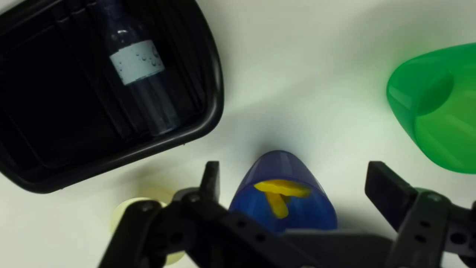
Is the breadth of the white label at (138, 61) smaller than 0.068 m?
yes
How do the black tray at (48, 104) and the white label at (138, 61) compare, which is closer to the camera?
the white label
